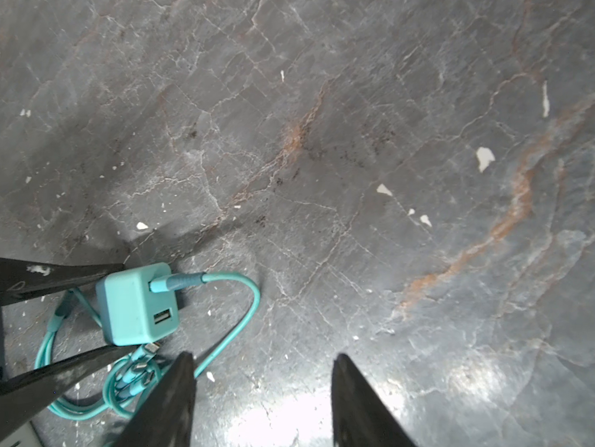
Check the distance from my fingertips to the plug at (x=138, y=304). In cm, please. No need to be exact.
Answer: Around 10 centimetres, I'd say.
